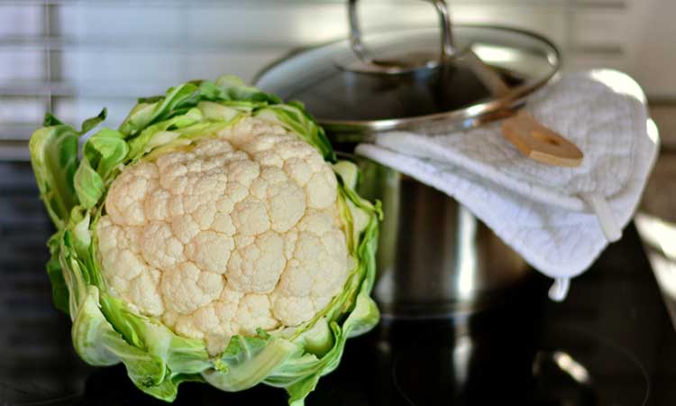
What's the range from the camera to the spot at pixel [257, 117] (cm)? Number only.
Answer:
103.5
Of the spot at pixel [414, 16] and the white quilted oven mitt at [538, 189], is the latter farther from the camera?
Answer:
no
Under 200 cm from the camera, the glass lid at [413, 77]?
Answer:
yes
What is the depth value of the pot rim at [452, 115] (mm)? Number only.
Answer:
1047
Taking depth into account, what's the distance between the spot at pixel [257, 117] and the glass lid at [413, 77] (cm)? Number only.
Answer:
13.8
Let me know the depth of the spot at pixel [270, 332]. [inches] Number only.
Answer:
38.2
